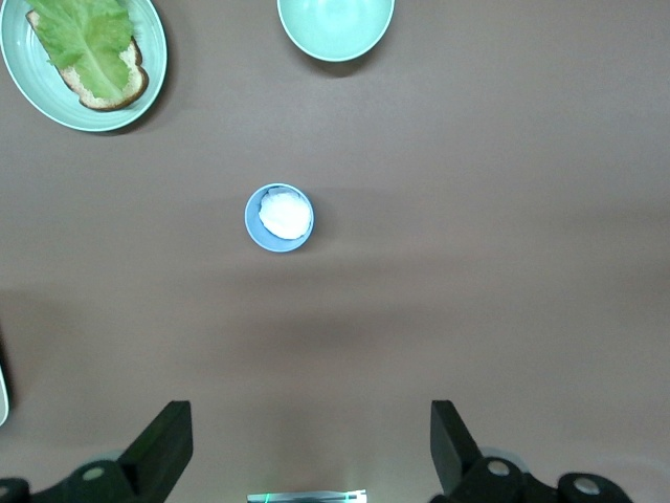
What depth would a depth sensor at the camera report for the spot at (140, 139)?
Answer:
53.7 centimeters.
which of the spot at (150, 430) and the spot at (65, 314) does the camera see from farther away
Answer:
The spot at (65, 314).
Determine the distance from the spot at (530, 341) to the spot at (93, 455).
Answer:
70.3 centimeters.
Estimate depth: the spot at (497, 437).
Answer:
64.0 centimeters.
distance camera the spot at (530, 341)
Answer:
60.6 centimeters.
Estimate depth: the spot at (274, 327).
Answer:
59.6 centimeters.
